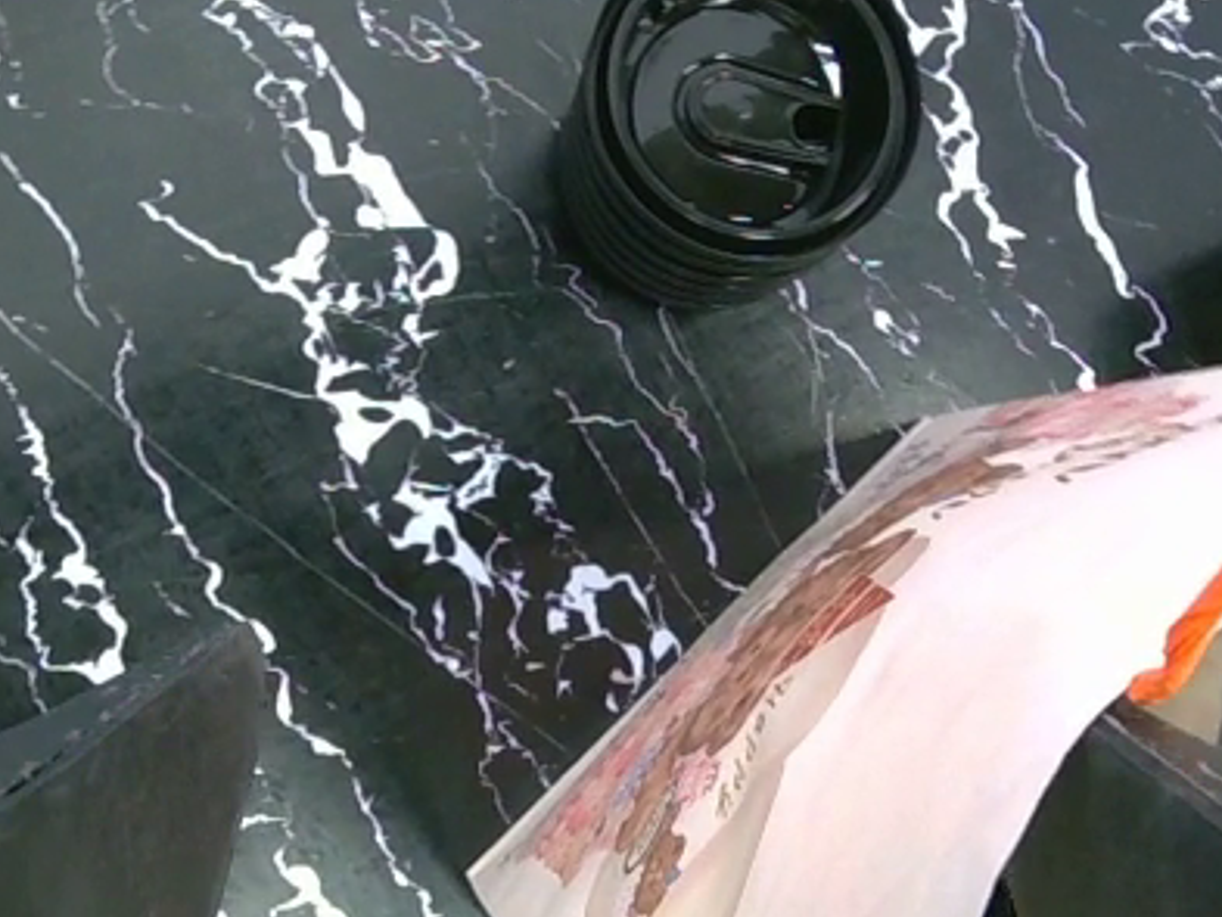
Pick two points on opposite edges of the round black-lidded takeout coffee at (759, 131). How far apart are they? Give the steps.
Actual size ≈ 8.7 cm
Edge pixels: (590, 47), (887, 195)
Size in the image = sqrt((887 - 590)^2 + (195 - 47)^2) = 332 px
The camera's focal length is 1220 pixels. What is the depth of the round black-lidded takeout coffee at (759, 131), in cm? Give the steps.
Depth = focal length * actual size / size in the image = 1220 * 8.7 / 332 = 32.0 cm
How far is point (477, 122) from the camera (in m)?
0.37
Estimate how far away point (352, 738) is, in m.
0.35
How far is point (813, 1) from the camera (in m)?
0.33
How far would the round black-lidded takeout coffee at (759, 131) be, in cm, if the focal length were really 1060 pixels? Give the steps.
Depth = focal length * actual size / size in the image = 1060 * 8.7 / 332 = 27.8 cm
